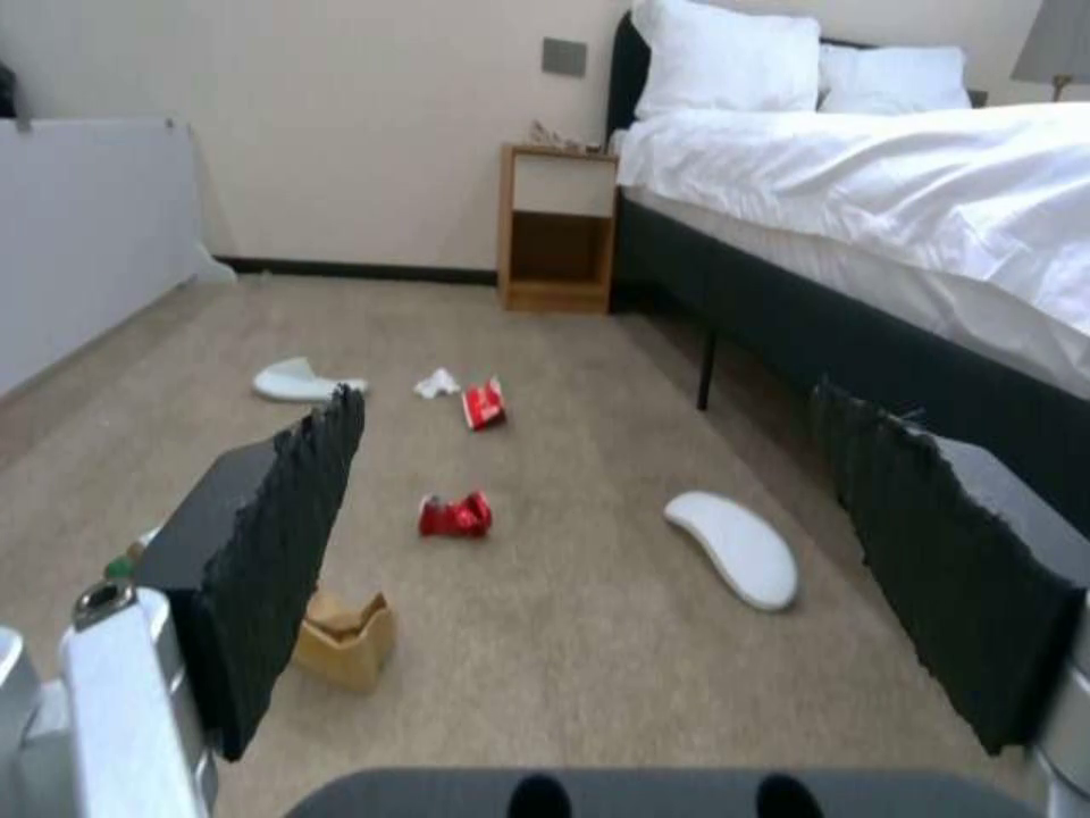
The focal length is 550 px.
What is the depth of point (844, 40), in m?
2.340
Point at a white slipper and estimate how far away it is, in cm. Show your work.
Location: (751, 554)
Endpoints: (691, 492), (792, 601)
Size in the image = sqrt((792 - 691)**2 + (601 - 492)**2) = 149 px
True size ~ 23.4 cm
Distance = focal length * true size / size in the image = 550 * 23.4 / 149 = 86.4 cm
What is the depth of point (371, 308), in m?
1.928
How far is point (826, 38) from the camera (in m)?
2.321
